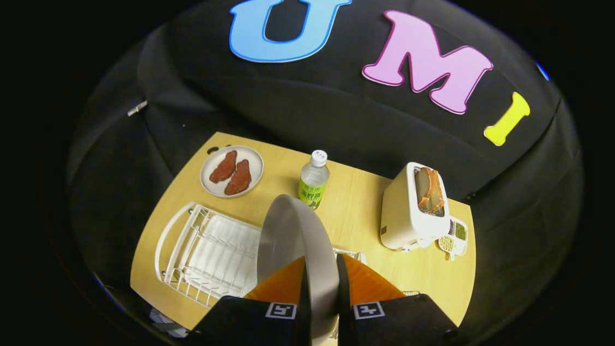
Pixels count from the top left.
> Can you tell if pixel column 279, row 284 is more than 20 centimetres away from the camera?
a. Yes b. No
b
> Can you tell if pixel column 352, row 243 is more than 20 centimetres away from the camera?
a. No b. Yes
b
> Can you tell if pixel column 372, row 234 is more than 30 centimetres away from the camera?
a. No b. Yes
b
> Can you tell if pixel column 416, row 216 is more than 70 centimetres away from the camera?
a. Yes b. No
b
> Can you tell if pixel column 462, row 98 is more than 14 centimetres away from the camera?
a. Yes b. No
a
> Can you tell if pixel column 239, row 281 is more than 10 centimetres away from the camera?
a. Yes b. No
a
